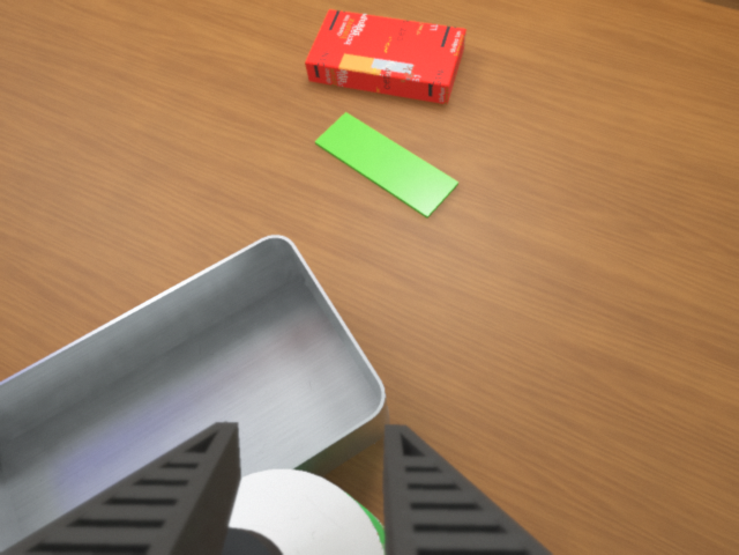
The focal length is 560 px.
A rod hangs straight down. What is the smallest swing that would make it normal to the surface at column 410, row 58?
0°
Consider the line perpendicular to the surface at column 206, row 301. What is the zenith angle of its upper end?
90°
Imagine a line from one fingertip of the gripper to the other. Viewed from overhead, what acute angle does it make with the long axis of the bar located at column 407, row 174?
40°
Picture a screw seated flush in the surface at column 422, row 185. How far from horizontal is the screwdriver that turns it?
90°
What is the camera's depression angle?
64°
